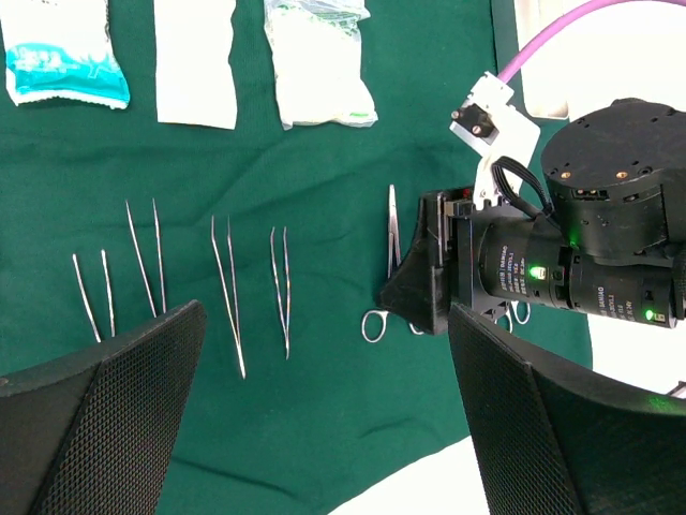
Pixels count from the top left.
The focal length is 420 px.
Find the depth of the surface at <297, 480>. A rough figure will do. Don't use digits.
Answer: thirteen inches
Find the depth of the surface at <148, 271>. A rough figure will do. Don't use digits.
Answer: eleven inches
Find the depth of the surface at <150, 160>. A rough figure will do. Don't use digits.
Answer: eleven inches
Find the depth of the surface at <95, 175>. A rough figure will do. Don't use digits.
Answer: ten inches
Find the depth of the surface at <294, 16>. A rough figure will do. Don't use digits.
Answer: twelve inches
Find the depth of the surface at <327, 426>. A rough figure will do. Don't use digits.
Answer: fourteen inches
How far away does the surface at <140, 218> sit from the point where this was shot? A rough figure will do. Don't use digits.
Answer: eleven inches
